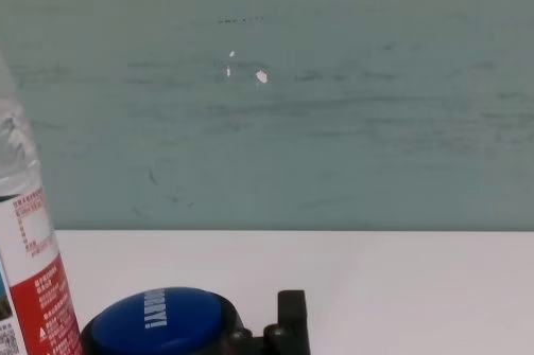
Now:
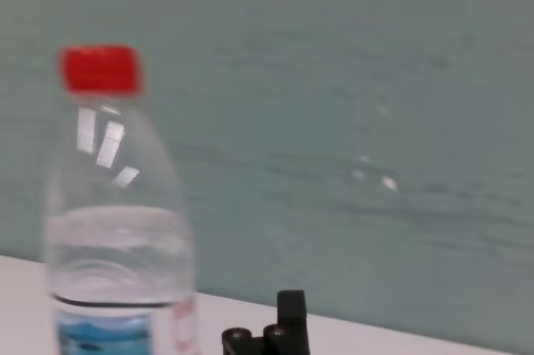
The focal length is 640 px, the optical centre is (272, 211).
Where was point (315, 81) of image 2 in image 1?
out of view
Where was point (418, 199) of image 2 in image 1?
[293, 91]
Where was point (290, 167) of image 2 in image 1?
[153, 74]
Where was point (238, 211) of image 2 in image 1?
[103, 131]
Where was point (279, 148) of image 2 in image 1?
[138, 54]
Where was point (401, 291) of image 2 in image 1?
[287, 192]
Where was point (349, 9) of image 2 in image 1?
out of view
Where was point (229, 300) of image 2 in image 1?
[108, 229]
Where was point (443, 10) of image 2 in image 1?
out of view
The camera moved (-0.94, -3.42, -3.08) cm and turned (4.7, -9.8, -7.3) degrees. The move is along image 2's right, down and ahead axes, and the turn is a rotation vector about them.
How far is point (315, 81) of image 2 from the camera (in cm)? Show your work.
Match in image 1: out of view, so can't triangulate
Estimated depth: about 52.7 cm
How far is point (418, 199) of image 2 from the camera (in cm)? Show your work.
Match in image 1: (293, 91)
Lens distortion: small
Without the rotation = (293, 91) rotated by (-4.7, 9.8, 7.3) degrees = (415, 153)
Parallax in y = 153 - 199 = -46 px
Pixels from centre = 153 - 211 = -58 px
Depth = (focal length * move down - pixels from centre * move ahead) / parallax = (640 * (-3.42) - (-58) * (-3.08)) / (-46) = (-2188.8 - 178.64) / (-46) = -2367.44 / (-46) = 51.5 cm
